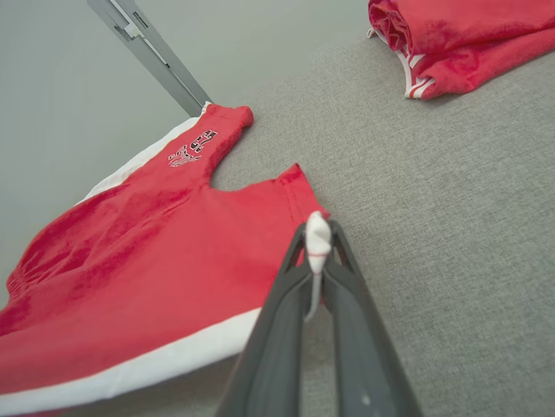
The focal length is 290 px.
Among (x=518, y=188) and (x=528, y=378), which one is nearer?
(x=528, y=378)

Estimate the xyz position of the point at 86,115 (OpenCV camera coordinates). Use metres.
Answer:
(-0.480, -0.234, 0.759)

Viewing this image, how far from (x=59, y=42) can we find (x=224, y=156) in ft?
2.025

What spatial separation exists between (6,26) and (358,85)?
775 mm

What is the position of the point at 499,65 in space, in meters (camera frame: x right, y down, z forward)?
(0.153, -0.099, 0.179)

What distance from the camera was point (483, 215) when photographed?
0.138 metres

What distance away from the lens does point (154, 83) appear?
0.716 meters

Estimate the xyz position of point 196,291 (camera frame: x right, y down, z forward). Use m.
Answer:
(-0.050, 0.052, 0.184)

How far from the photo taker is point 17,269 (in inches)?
12.16

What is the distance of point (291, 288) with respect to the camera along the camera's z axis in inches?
2.94

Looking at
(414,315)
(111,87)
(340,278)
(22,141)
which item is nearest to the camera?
(340,278)

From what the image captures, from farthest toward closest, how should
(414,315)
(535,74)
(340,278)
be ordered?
1. (535,74)
2. (414,315)
3. (340,278)

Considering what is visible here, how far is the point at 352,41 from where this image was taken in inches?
13.13

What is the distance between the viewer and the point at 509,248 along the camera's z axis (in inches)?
4.91

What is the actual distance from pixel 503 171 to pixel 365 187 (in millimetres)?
78

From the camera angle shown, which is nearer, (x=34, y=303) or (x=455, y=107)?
(x=455, y=107)

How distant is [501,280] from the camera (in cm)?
12.0

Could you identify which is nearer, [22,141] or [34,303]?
[34,303]

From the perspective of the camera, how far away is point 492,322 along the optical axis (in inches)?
4.50

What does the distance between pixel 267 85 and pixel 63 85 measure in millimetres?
605

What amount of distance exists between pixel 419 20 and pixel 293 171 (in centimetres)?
13.8

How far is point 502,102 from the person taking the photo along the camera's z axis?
0.554 ft

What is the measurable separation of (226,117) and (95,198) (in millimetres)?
178
